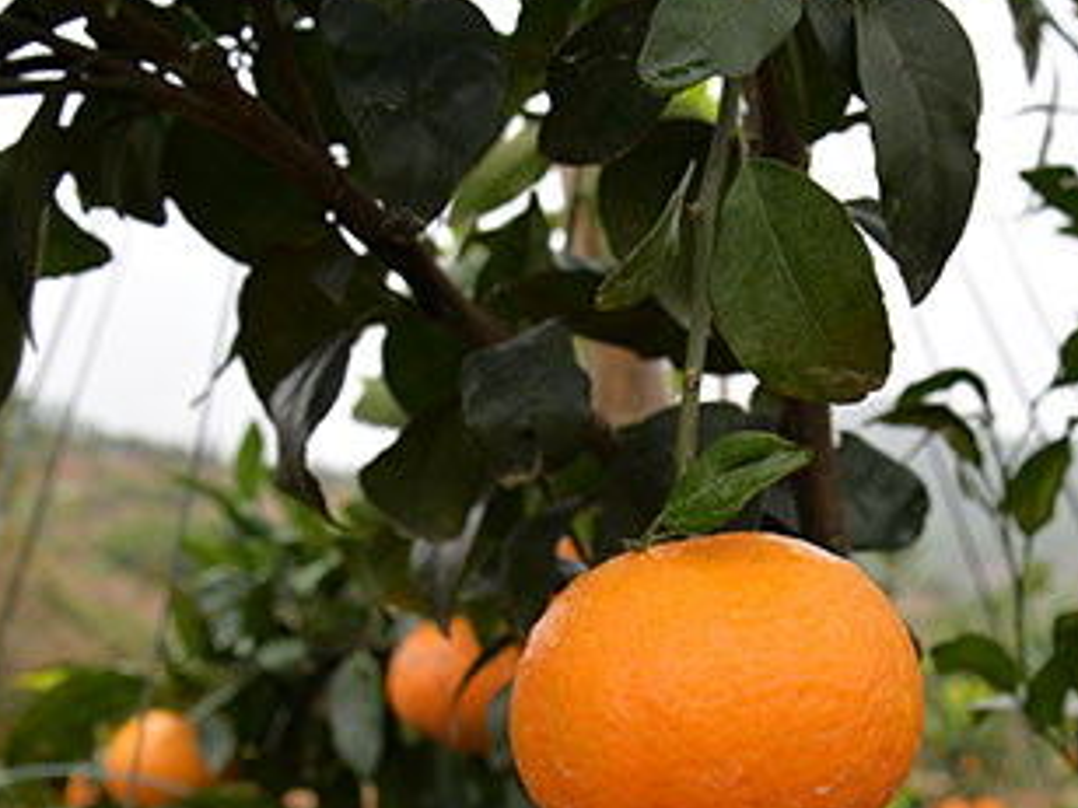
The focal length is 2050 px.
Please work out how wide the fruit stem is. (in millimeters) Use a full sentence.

The fruit stem has a width of 4 millimeters.

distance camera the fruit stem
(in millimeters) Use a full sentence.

The camera sees the fruit stem at a depth of 361 millimeters.

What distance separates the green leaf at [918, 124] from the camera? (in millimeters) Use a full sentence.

The range from the camera to the green leaf at [918, 124] is 366 millimeters.

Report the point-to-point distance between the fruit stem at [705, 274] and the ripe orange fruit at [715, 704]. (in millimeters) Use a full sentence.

Measured in 3D, the distance from the fruit stem at [705, 274] to the ripe orange fruit at [715, 704] is 76 millimeters.

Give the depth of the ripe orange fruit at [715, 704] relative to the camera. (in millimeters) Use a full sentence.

The z-distance from the camera to the ripe orange fruit at [715, 704] is 362 millimeters.

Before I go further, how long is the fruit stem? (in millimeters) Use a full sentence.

The physical length of the fruit stem comes to roughly 72 millimeters.

